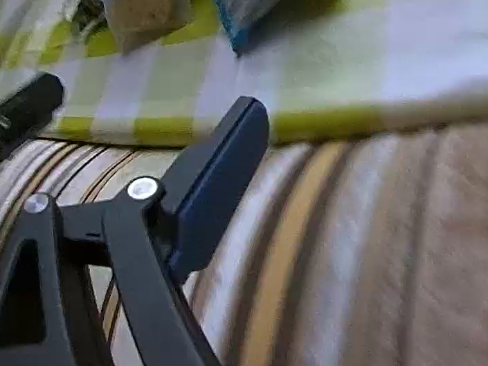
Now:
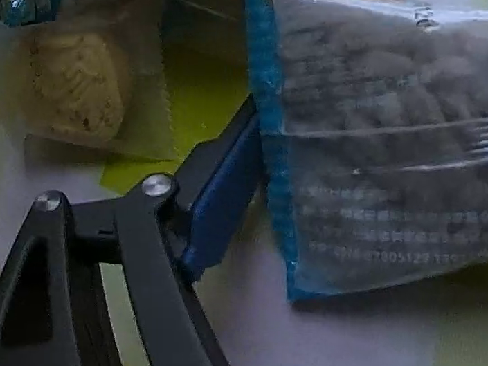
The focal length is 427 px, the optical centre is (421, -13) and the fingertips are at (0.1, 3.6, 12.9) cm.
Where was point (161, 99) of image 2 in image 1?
out of view
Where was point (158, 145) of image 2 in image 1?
[184, 18]
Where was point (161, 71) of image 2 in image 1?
out of view
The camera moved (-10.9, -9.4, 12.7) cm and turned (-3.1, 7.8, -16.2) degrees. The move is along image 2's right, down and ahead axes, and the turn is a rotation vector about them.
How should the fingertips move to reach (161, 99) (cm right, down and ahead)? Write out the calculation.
Match in image 1: out of view, so can't triangulate
Depth by eye ≈ 11.2 cm
Right of the camera ≈ -8.1 cm
Down from the camera ≈ 3.5 cm
From the fingertips = (right, down, depth) − fingertips = (-8.1, 3.5, 11.2) − (0.1, 3.6, 12.9) = (-8.2, -0.1, -1.7) cm
If I closed now, would that point be between the fingertips? no
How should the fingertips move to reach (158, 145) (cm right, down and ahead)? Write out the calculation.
Match in image 1: (184, 18)
Lens distortion: too large to triangulate
Depth by eye ≈ 10.9 cm
Right of the camera ≈ -8.3 cm
Down from the camera ≈ 5.0 cm
From the fingertips = (right, down, depth) − fingertips = (-8.3, 5.0, 10.9) − (0.1, 3.6, 12.9) = (-8.4, 1.4, -2.0) cm
If I closed now, would that point be between the fingertips? no
